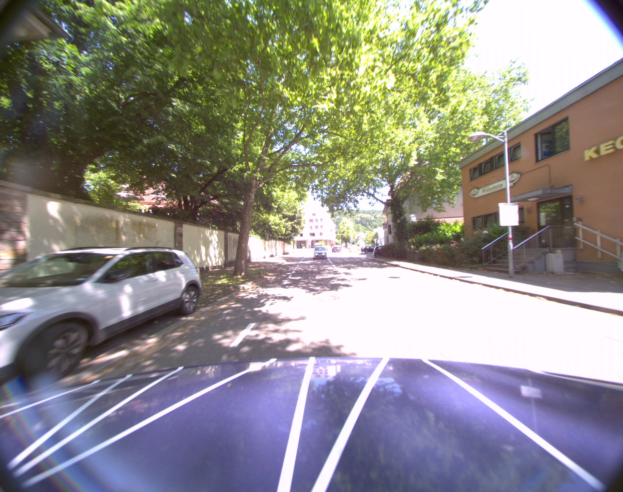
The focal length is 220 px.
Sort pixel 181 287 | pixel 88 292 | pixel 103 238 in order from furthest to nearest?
pixel 103 238
pixel 181 287
pixel 88 292

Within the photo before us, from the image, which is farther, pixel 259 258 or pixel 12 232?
pixel 259 258

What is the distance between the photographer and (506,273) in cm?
985

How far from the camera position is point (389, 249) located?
22.4m

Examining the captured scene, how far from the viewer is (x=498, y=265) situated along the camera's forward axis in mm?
10547

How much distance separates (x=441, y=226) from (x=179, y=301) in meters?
23.7

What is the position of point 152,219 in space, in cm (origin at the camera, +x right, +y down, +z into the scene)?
(-671, -121, 913)

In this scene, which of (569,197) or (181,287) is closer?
(181,287)

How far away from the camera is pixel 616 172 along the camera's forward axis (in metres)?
7.89

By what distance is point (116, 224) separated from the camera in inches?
299

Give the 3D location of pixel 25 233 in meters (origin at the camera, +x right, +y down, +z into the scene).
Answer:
(-6.88, -0.37, 5.24)

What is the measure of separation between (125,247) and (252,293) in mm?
4839

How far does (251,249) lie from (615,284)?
22.2m

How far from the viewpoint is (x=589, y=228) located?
8714 millimetres

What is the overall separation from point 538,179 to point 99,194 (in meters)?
38.4

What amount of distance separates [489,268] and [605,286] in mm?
3950

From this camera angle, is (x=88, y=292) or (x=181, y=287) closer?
(x=88, y=292)

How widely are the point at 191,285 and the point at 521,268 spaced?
40.9 feet

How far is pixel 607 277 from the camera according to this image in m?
8.22

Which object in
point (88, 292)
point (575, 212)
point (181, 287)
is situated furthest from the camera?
point (575, 212)

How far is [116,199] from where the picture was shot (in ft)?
78.4

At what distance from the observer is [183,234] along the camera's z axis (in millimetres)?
11279

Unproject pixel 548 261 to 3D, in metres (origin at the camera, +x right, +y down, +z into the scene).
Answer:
(9.72, 0.52, 9.02)
